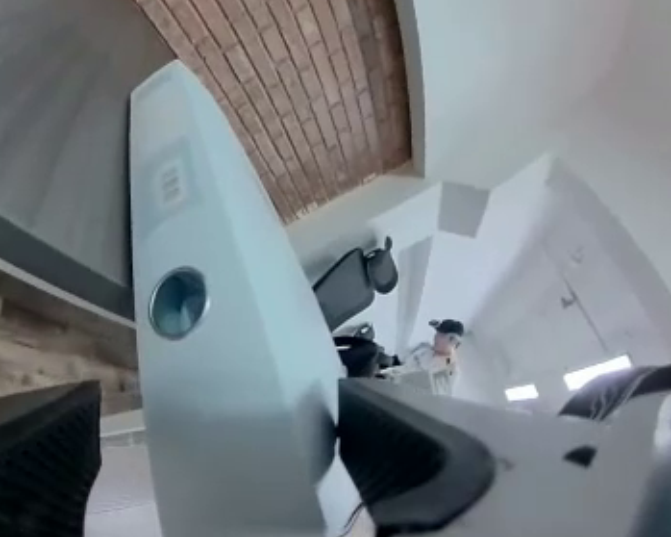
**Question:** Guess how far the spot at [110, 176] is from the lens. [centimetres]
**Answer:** 12.9

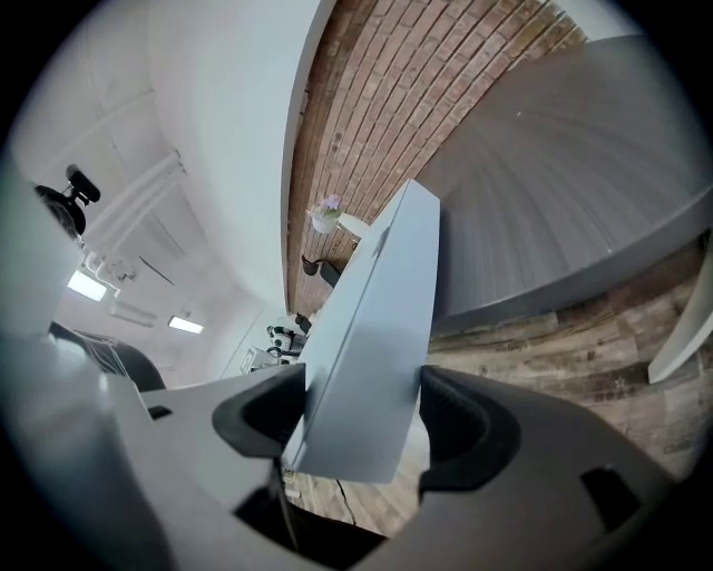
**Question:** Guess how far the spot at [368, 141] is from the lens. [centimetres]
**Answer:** 66.4

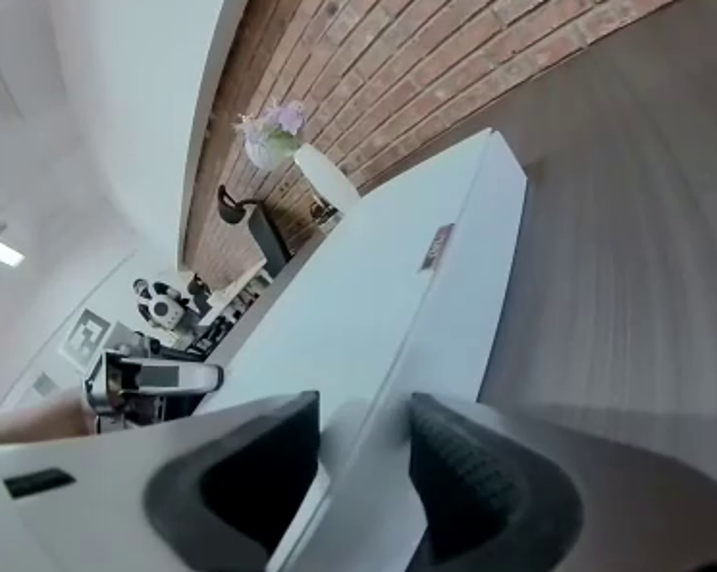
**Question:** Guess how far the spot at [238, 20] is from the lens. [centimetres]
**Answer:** 62.8

